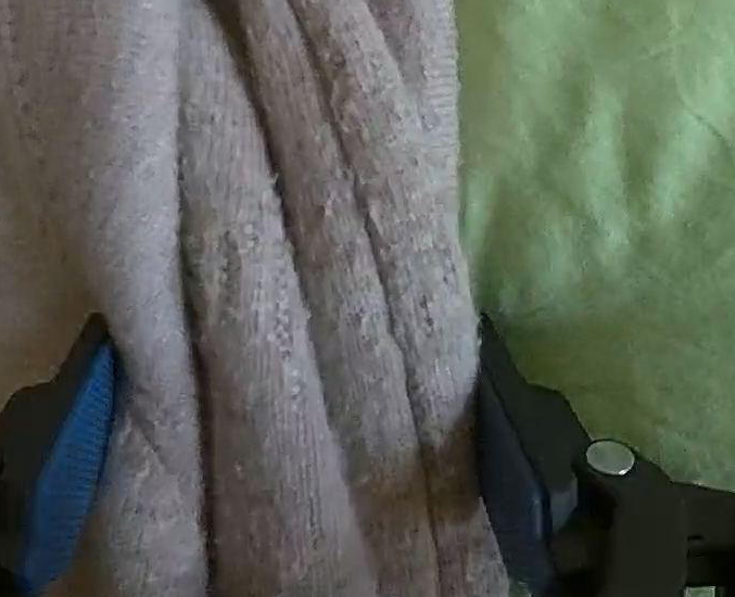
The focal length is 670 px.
How far is it from pixel (617, 198) over to pixel (444, 176)? (Unit: inches)
Answer: Approximately 1.1 inches.
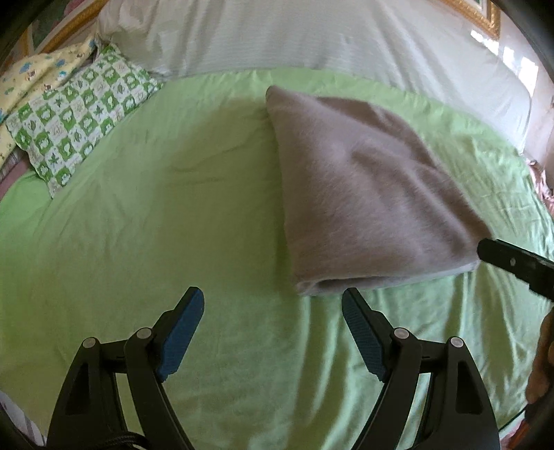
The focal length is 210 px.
How far is it from pixel (444, 217) over to pixel (205, 388)? (Unit: inches)
Answer: Approximately 10.2 inches.
